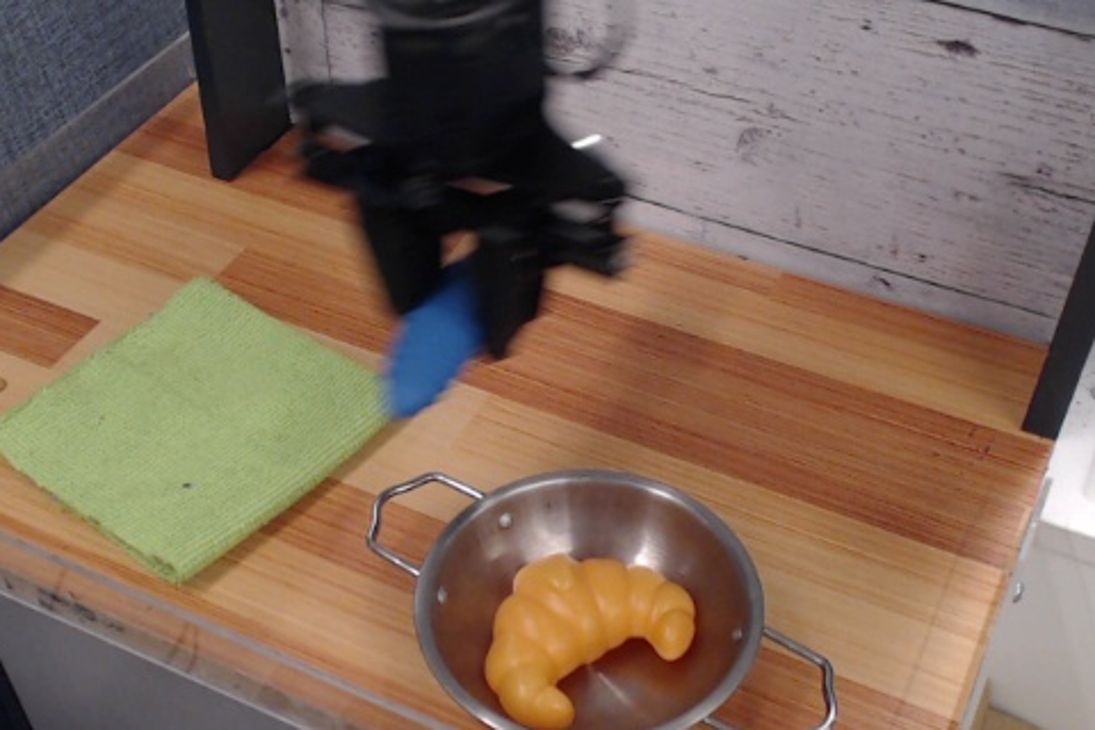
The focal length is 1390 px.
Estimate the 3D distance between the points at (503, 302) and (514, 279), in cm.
1.1
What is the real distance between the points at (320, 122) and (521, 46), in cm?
6.6
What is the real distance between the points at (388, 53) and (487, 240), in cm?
5.5
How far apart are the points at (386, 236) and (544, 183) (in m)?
0.055
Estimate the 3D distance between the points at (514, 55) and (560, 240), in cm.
4.9
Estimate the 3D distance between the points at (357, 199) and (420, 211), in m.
0.018
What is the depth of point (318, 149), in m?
0.395
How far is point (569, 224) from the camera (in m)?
0.368
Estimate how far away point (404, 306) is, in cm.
40.6
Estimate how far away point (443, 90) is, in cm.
34.6
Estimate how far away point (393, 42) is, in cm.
34.3
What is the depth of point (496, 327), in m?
0.392
